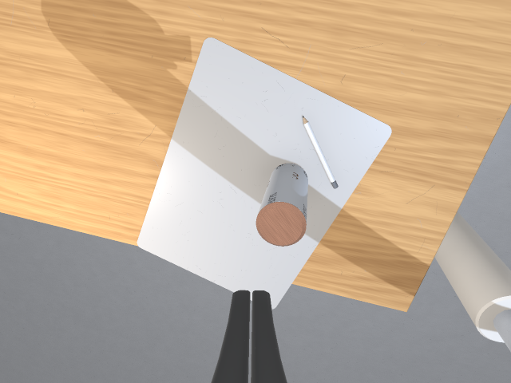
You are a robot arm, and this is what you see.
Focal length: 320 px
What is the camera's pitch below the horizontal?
65°
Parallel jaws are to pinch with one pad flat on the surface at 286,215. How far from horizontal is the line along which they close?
90°
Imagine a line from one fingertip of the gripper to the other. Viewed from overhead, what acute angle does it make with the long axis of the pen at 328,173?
62°
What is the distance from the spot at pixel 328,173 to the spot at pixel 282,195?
0.12 m
